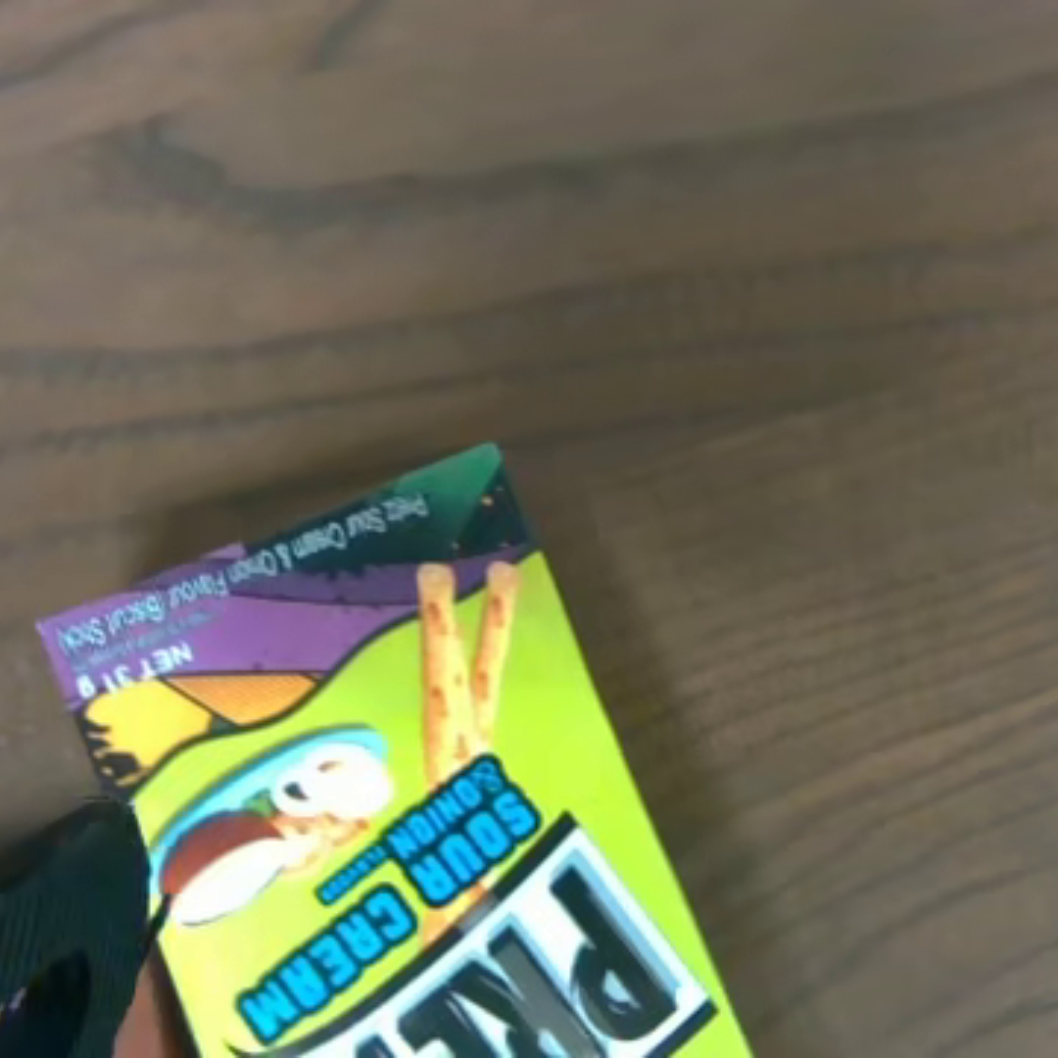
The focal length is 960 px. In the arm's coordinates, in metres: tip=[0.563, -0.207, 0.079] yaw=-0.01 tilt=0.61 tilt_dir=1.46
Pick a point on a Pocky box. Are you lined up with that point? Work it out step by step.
Pocky box: at (327, 689)
Where the gripper would land if it went straight down: (573, 808)
Offset right in the picture ≈ -0.039 m
Offset up in the picture ≈ 0.019 m
Picture right, in the arm's axes = (cos(yaw), sin(yaw)) = (cos(-0.01), sin(-0.01)) = (1.000, -0.010)
Picture up, in the arm's axes = (-sin(yaw), cos(yaw)) = (0.010, 1.000)
Move = offset right * picture right + offset up * picture up = -0.039 * (1.000, -0.010) + 0.019 * (0.010, 1.000) = (-0.039, 0.019) m
New position = tip + move = (0.563, -0.207) + (-0.039, 0.019) = (0.524, -0.188) m
Distance to move = sqrt((-0.039)^2 + 0.019^2) = 0.043 m
Lined up (within 0.02 m)? 0.043 >= 0.02, so no
